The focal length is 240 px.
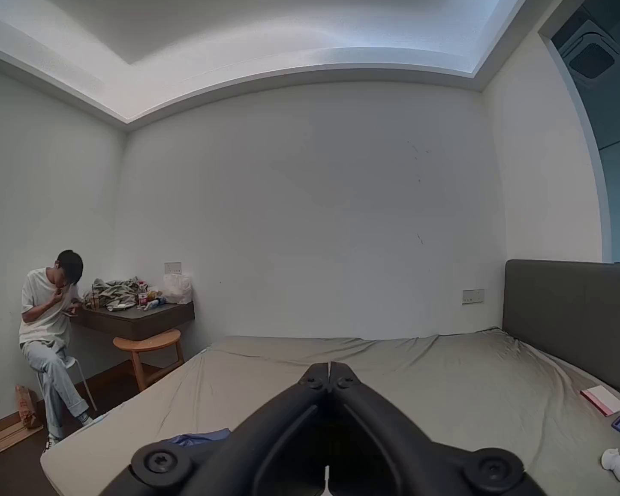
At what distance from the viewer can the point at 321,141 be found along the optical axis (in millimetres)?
1579

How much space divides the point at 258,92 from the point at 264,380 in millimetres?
1983

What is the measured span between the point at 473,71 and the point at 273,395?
240.7cm

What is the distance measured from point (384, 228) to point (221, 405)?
1310 millimetres

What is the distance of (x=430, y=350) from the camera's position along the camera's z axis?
119.7 cm

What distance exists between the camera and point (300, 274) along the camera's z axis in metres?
1.57

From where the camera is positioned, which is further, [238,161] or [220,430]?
[238,161]

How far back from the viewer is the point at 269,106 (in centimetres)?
166.6

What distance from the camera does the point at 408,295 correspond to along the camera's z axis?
57.12 inches

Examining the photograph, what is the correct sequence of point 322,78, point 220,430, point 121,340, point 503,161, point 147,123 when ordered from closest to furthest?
point 220,430 < point 121,340 < point 503,161 < point 322,78 < point 147,123

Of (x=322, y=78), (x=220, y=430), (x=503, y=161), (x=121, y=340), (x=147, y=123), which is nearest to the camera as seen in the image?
(x=220, y=430)

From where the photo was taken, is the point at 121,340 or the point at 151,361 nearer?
the point at 121,340

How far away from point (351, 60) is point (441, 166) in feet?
3.44

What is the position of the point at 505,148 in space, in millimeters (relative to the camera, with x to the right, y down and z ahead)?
(1349, -737, 1254)

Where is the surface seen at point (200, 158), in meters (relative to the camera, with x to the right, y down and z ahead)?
(-0.870, -0.712, 1.741)

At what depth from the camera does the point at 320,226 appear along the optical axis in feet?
5.11

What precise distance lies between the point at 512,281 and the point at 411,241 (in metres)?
0.75

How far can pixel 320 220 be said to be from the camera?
5.114ft

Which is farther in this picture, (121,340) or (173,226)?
(173,226)

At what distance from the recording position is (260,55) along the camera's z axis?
163.3 cm

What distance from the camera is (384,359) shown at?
115.1cm

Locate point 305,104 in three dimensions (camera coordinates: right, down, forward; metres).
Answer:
(-0.053, -1.063, 1.616)

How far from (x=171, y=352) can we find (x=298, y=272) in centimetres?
100.8
